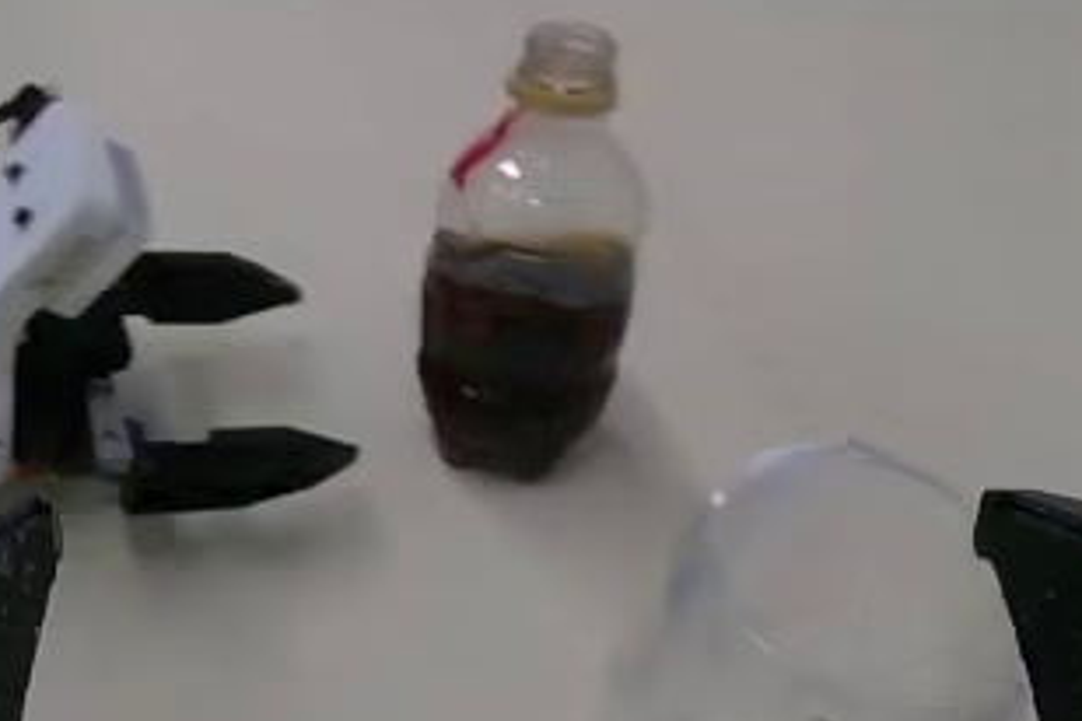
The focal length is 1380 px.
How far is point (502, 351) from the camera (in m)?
0.43
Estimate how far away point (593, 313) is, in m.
0.42
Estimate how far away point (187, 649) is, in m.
0.41
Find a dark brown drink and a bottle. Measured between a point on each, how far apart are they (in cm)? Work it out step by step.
Dark brown drink: at (519, 323), depth ≈ 42.3 cm
Bottle: at (544, 208), depth ≈ 40.1 cm
Difference across the image ≈ 3.3 cm
Depth difference = 42.3 − 40.1 = 2.2 cm
Distance = √(difference across the image² + depth difference²) = √(3.3² + 2.2²) = 4.0 cm
